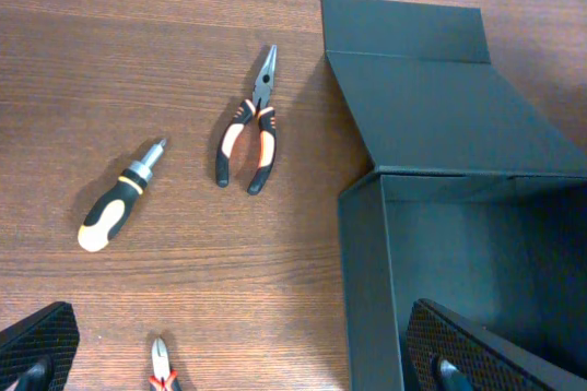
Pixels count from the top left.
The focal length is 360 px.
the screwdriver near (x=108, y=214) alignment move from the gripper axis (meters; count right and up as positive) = [-0.111, -0.070]
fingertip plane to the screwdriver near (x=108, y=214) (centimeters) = 18.3
